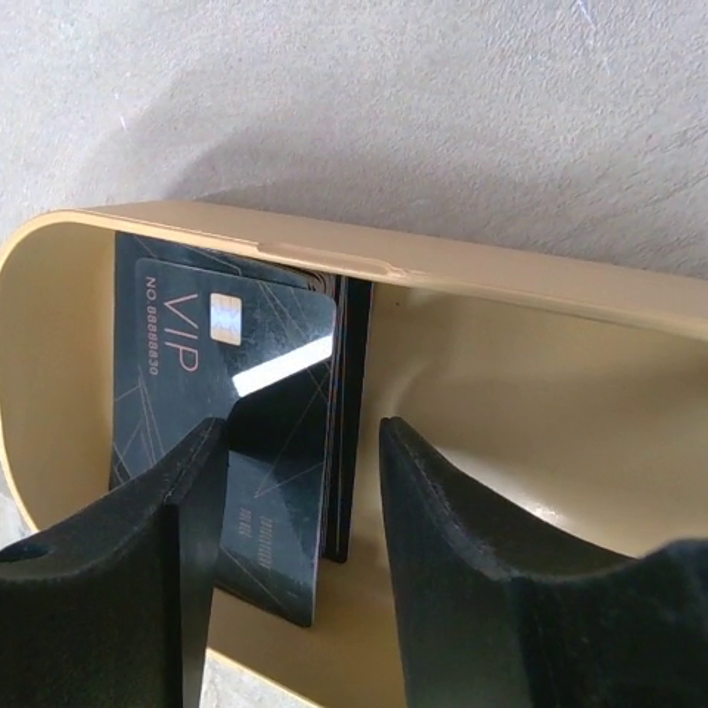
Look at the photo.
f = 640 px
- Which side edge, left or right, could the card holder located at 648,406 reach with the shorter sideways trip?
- Right
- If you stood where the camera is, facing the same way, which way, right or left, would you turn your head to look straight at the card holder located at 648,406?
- Right
